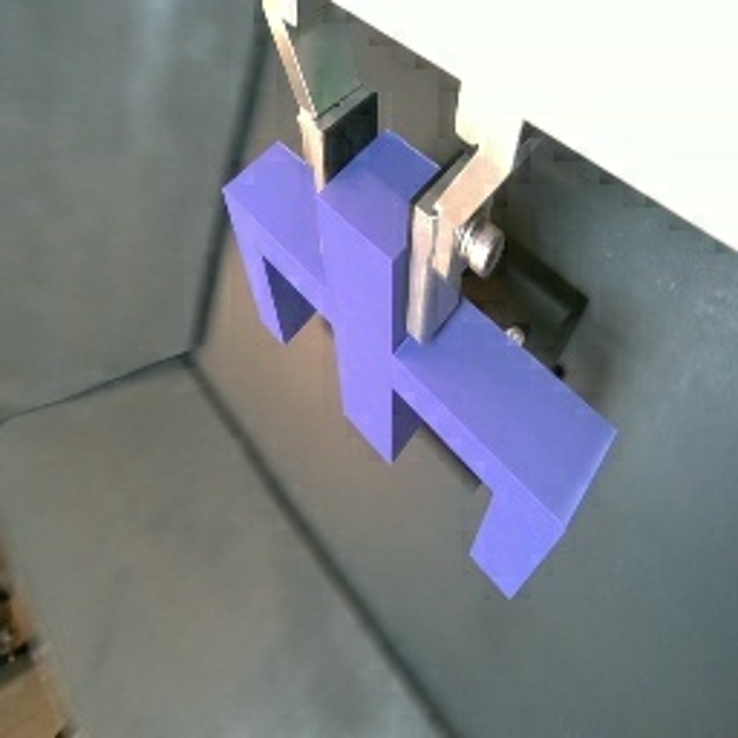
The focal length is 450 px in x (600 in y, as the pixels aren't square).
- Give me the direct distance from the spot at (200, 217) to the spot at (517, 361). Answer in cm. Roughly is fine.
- ~31 centimeters.
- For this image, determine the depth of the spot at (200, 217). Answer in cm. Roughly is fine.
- ~37 centimeters.
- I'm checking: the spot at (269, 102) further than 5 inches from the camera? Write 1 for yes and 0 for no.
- 1
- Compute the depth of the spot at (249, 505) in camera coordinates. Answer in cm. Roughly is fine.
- ~38 centimeters.
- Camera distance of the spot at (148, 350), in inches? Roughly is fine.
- ~17 inches.
